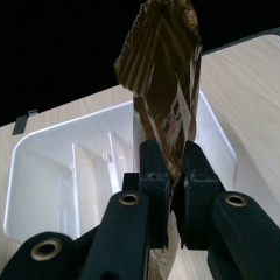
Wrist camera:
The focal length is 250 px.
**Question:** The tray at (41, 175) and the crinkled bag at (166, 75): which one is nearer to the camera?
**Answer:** Should be the crinkled bag.

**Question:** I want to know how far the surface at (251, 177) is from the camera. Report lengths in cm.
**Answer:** It's 31.7 cm away.

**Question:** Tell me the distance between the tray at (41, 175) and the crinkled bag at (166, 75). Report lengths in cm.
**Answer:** I'd say 29.6 cm.

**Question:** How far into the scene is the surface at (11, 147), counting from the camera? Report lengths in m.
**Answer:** Somewhere near 0.448 m.

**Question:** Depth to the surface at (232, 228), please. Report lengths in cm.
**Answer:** About 6.2 cm from the camera.

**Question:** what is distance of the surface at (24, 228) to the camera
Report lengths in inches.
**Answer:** Close to 10.6 in.

